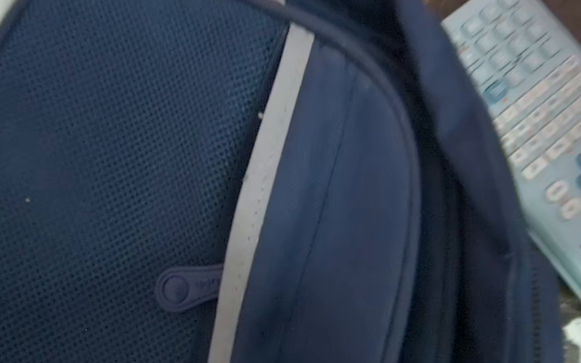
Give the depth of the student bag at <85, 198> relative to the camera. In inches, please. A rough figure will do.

5 inches

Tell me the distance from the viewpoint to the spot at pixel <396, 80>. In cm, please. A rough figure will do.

14 centimetres

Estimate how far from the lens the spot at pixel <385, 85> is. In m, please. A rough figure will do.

0.13 metres

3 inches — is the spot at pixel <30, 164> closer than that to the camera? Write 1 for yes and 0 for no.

0

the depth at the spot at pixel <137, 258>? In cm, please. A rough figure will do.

13 centimetres

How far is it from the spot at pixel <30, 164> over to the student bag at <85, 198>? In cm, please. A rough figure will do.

2 centimetres

